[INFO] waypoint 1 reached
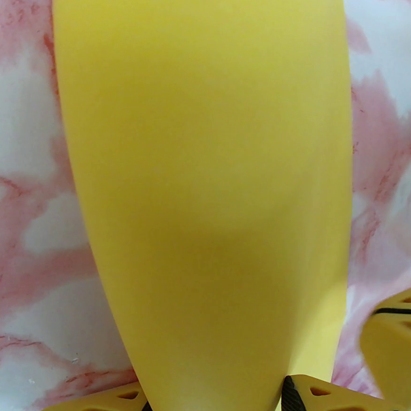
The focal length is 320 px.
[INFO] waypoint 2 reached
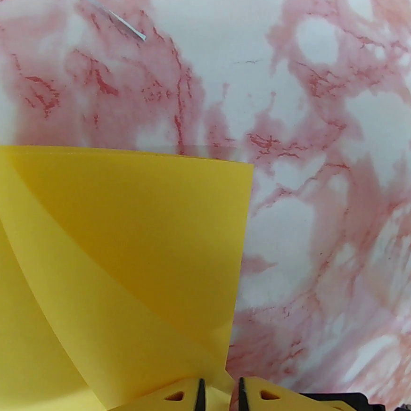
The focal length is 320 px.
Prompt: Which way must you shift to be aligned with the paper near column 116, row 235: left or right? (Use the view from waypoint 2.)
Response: left

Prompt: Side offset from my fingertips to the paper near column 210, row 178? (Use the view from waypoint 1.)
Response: right 0.3 centimeters

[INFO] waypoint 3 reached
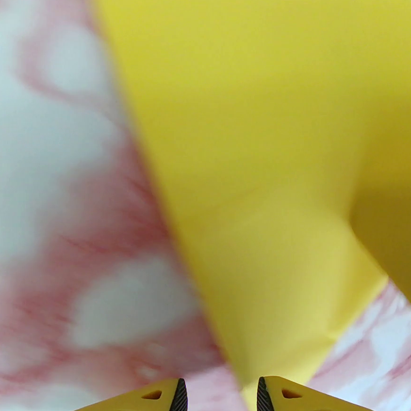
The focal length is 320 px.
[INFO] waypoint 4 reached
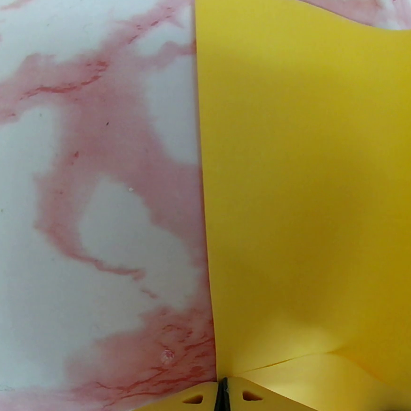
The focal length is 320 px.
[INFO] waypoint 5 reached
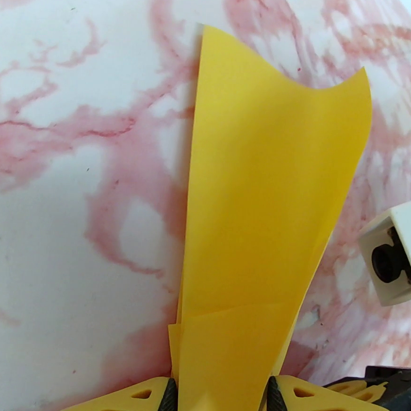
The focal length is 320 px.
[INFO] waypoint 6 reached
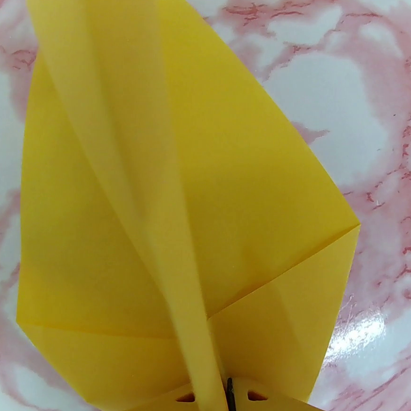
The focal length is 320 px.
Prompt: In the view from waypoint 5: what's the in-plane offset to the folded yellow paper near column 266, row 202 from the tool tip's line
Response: right 2.4 centimeters, then up 4.0 centimeters

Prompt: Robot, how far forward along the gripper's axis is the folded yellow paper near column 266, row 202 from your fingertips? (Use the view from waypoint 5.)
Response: 4.5 centimeters

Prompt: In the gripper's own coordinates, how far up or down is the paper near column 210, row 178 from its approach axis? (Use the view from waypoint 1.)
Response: up 6.3 centimeters

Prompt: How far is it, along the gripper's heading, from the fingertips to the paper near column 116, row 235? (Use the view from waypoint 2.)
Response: 1.6 centimeters

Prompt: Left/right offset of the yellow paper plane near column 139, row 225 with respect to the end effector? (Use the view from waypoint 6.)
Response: left 1.6 centimeters

